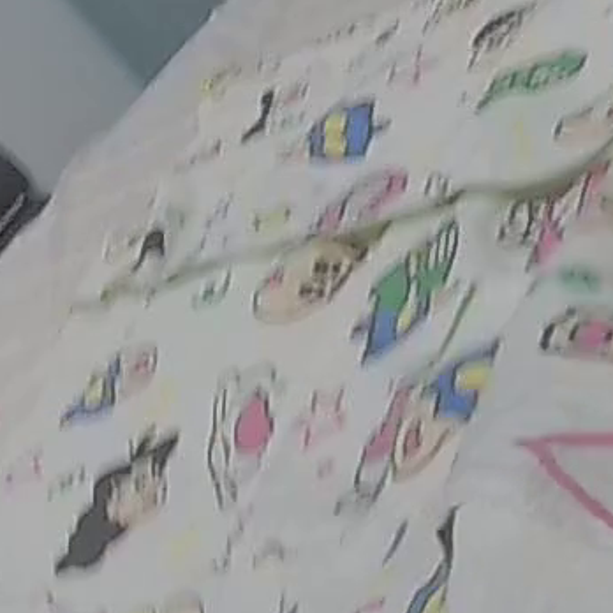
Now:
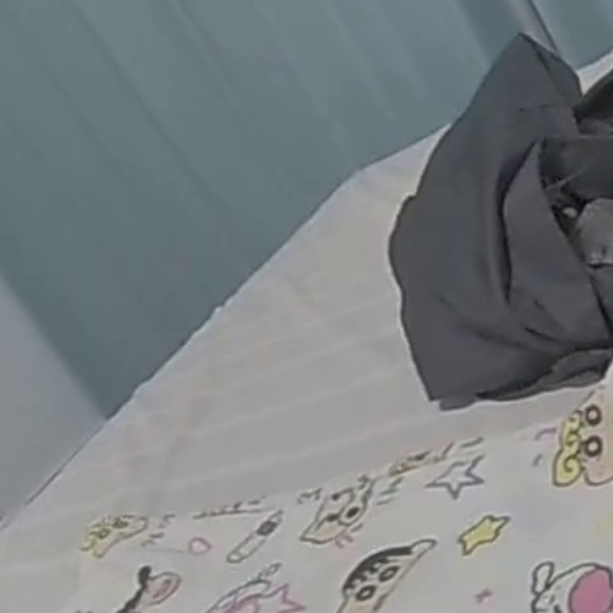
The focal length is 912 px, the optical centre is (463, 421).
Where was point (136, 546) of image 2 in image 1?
[255, 81]
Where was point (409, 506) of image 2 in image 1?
out of view
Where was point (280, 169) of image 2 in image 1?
out of view
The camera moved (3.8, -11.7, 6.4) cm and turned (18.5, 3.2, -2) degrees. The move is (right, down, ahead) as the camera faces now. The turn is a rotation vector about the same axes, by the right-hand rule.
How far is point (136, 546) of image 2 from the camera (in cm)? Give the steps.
In image 1: (255, 81)
Lens distortion: too large to triangulate
Depth ≈ 57.2 cm
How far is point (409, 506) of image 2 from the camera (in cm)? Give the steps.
In image 1: out of view, so can't triangulate
Depth ≈ 43.7 cm
